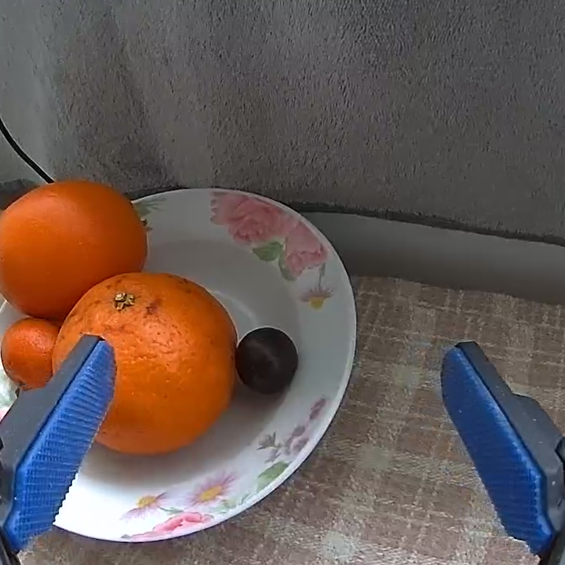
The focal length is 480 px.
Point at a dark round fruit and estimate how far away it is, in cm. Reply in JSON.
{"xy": [266, 359], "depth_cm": 17.3}
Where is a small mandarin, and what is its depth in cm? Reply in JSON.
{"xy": [29, 349], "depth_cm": 17.9}
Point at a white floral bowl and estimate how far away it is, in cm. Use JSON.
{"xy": [327, 286], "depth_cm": 19.4}
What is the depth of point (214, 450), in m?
0.164
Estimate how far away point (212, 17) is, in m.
0.183
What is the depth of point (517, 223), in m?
0.192
